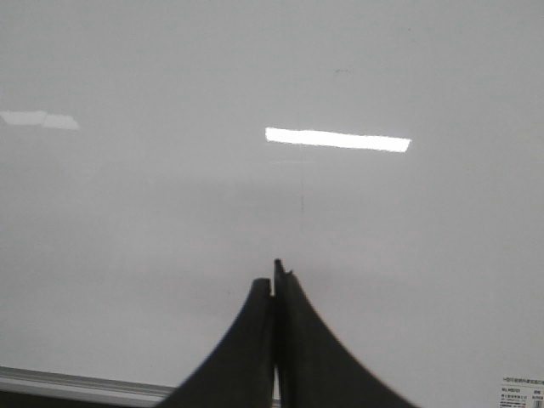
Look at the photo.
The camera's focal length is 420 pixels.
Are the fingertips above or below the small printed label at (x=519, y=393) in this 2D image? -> The fingertips appear above the small printed label at (x=519, y=393) in the 2D image.
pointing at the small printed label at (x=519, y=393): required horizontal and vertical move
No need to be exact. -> I'd say 17 centimeters right and 16 centimeters down.
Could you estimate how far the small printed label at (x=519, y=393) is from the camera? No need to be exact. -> The camera is 29 centimeters from the small printed label at (x=519, y=393).
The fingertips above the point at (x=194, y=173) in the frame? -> No.
